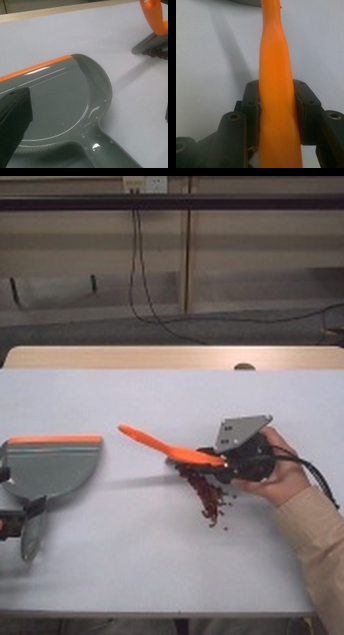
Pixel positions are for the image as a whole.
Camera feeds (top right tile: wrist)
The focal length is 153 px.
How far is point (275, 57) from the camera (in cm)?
9.2
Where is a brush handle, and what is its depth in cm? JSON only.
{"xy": [275, 52], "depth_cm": 9.4}
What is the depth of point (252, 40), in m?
0.201
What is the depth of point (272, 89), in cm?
8.6
